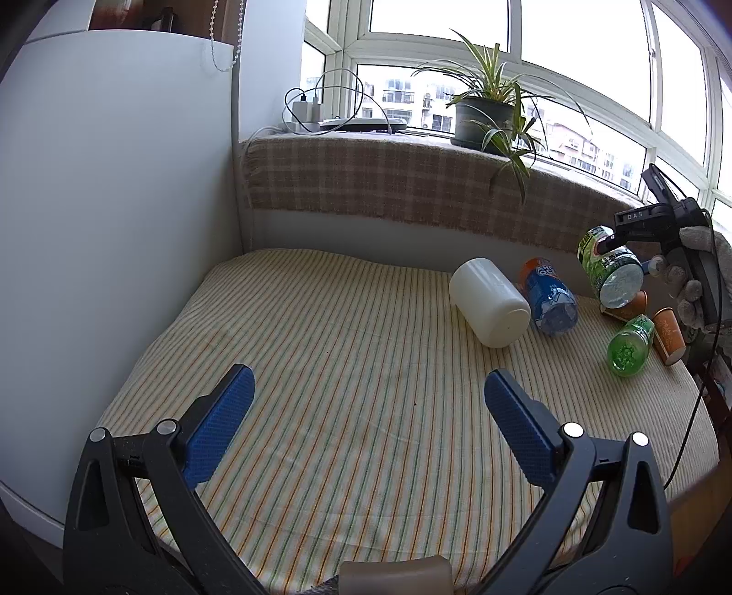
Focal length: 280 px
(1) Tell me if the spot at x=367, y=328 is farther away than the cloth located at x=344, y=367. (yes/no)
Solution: Yes
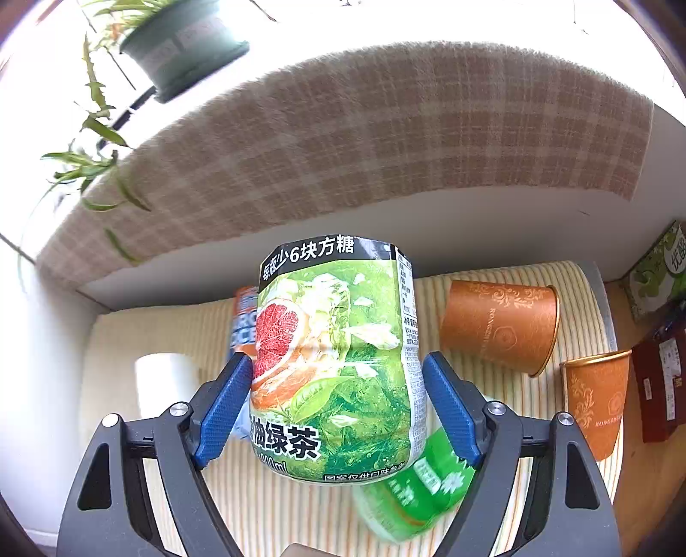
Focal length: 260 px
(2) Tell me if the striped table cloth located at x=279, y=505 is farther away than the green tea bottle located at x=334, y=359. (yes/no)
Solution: Yes
